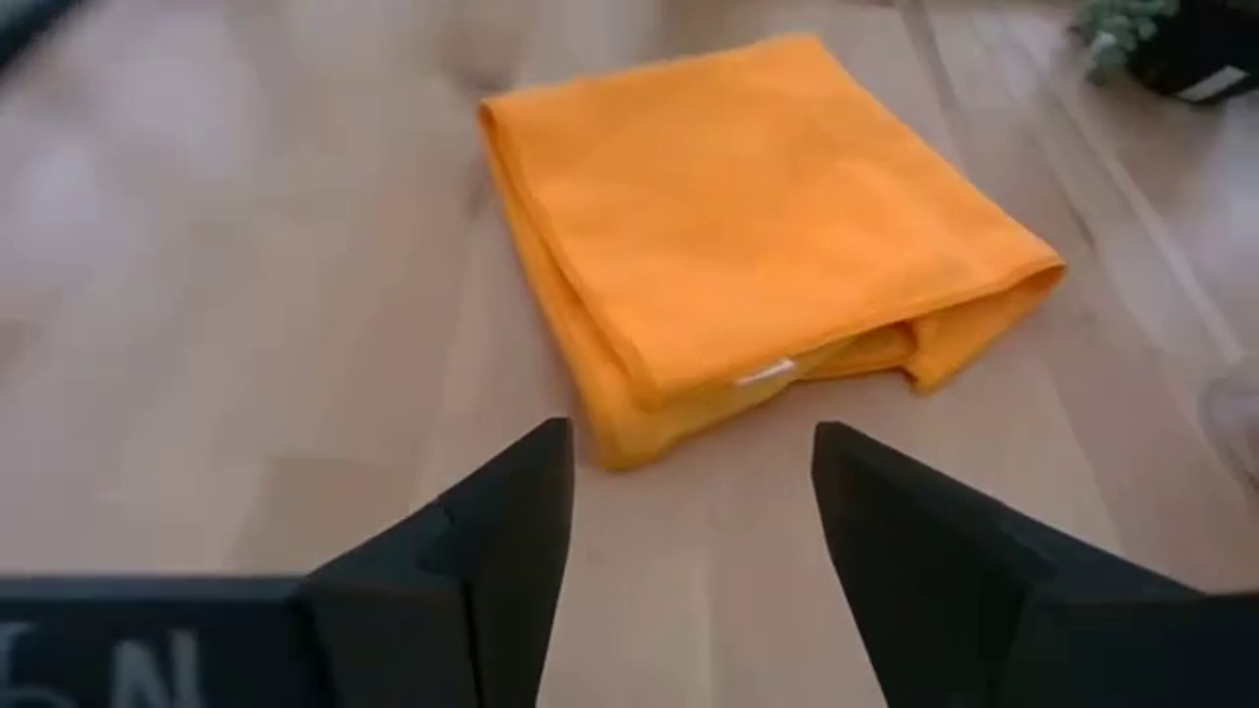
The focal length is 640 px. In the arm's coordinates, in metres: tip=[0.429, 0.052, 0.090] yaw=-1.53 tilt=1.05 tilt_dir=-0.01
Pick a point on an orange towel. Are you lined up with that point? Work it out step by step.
Orange towel: pixel (762, 248)
Where the gripper would land, going straight down: (641, 633)
Gap right in the picture ≈ 0.047 m
Gap up in the picture ≈ 0.137 m
Picture right, in the arm's axes = (cos(yaw), sin(yaw)) = (cos(-1.53), sin(-1.53)) = (0.041, -0.999)
Picture up, in the arm's axes = (-sin(yaw), cos(yaw)) = (0.999, 0.041)
Move = gap right × picture right + gap up × picture up = 0.047 × (0.041, -0.999) + 0.137 × (0.999, 0.041) = (0.139, -0.041) m
New position = tip + move = (0.429, 0.052) + (0.139, -0.041) = (0.568, 0.011) m
Distance to move = √(0.139² + (-0.041)²) = 0.145 m
Lined up (within 0.02 m)? 0.145 ≥ 0.02, so no
